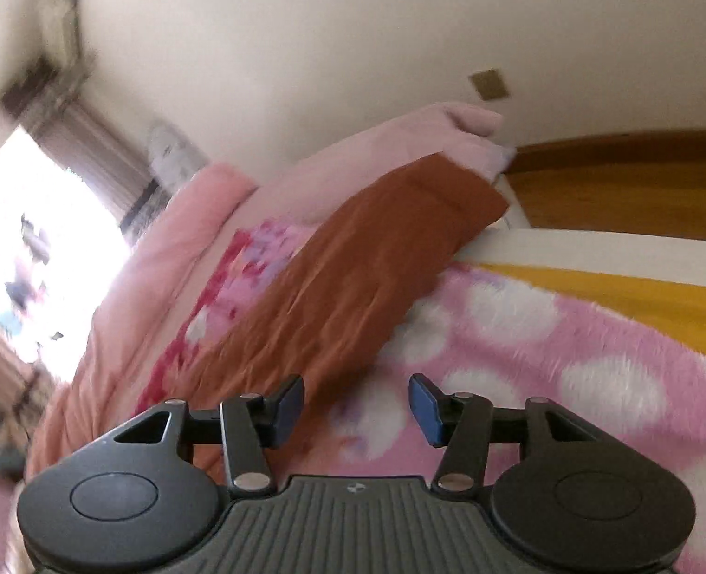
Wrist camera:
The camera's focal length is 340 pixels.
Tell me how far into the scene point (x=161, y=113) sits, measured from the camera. 1.726 metres.
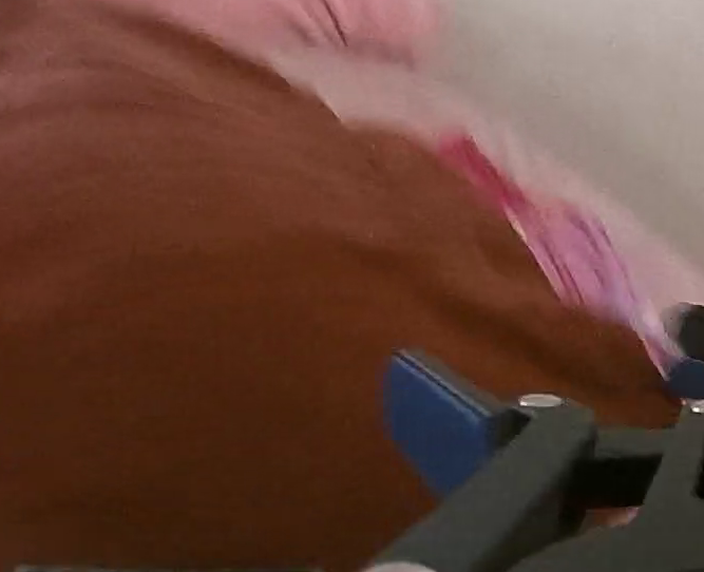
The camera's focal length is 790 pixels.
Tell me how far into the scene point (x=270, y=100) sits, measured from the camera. 0.346 metres.
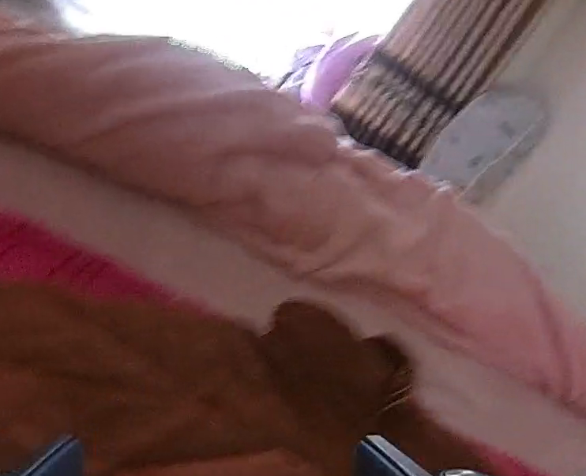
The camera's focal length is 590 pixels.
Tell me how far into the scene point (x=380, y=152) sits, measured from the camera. 2.612 metres.
